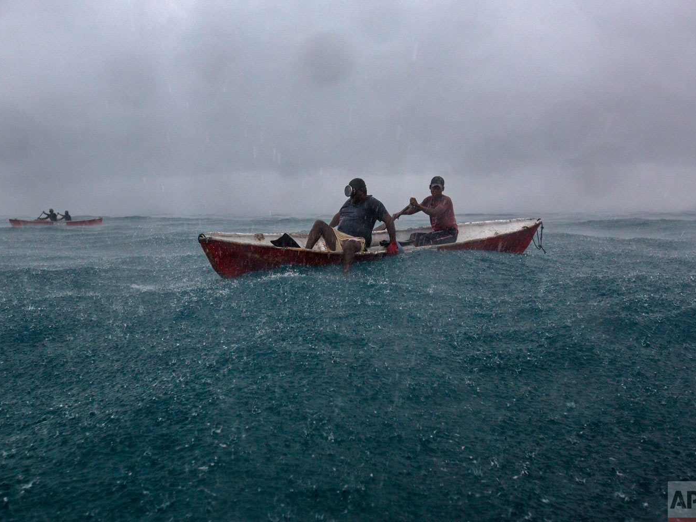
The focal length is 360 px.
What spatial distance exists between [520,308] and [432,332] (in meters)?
1.92

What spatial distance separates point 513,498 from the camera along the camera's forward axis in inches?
85.0

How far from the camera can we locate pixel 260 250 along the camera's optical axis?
728cm

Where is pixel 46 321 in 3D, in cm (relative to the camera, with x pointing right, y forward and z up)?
(-434, 526, -87)

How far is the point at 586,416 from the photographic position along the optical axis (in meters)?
2.88

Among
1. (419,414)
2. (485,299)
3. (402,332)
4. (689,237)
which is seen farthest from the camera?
(689,237)

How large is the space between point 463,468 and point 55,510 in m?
2.43

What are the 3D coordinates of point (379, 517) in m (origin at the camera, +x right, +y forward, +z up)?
(0.18, 2.02, -1.45)

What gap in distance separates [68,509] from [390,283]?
218 inches

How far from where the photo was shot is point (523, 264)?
914 centimetres

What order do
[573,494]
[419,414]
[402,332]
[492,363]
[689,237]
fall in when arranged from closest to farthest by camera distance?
[573,494] → [419,414] → [492,363] → [402,332] → [689,237]

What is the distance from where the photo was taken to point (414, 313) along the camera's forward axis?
17.6ft

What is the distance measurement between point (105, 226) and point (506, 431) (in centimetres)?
3562

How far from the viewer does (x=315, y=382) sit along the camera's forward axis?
11.0 ft

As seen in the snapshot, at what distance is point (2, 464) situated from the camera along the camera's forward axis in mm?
2407

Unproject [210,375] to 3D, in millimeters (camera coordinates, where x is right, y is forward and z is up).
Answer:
(-1335, 3518, -1117)

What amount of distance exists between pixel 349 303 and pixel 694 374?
416 cm

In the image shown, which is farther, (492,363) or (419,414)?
(492,363)

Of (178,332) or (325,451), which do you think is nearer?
(325,451)

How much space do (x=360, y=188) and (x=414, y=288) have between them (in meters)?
2.66

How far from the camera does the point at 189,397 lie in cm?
312

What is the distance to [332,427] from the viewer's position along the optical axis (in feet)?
8.94
